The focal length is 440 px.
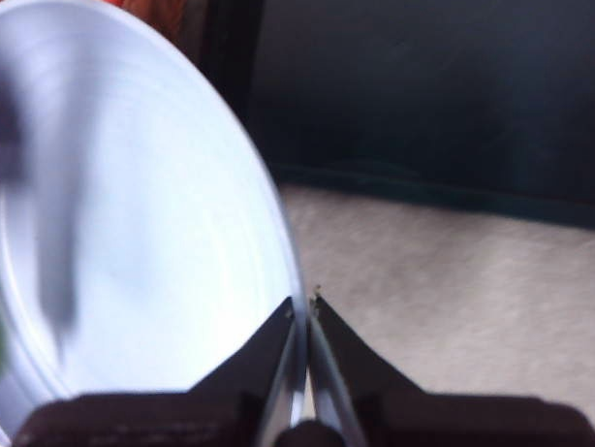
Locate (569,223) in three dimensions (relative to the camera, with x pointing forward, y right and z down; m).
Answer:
(0.192, 0.120, 0.000)

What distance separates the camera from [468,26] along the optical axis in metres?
0.218

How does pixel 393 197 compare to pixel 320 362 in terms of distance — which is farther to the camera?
pixel 393 197

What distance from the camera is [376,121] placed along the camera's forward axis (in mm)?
240

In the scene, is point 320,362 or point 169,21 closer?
point 320,362

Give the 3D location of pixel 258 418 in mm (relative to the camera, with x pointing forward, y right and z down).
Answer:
(72, -6, 32)

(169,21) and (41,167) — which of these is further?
(169,21)

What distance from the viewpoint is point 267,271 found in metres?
0.150

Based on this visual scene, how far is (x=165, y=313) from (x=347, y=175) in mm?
125

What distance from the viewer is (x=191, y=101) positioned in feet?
0.475

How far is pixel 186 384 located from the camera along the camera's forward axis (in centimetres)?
17.5

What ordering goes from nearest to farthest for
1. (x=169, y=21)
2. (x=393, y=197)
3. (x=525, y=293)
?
(x=525, y=293) → (x=393, y=197) → (x=169, y=21)

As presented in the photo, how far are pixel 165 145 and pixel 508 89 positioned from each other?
160 mm

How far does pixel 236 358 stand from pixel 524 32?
203 millimetres

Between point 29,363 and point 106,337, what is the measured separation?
4.3 cm

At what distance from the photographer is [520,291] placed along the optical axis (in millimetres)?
203

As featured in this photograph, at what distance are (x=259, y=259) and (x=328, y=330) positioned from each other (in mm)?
52

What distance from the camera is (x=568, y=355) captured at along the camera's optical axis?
0.632ft

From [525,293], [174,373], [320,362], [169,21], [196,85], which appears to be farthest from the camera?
[169,21]

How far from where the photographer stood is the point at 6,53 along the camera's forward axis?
0.163 m

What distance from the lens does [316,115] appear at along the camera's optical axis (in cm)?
25.9

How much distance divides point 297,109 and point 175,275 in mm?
138

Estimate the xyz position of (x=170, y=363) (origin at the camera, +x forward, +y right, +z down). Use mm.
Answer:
(179, -52, 57)
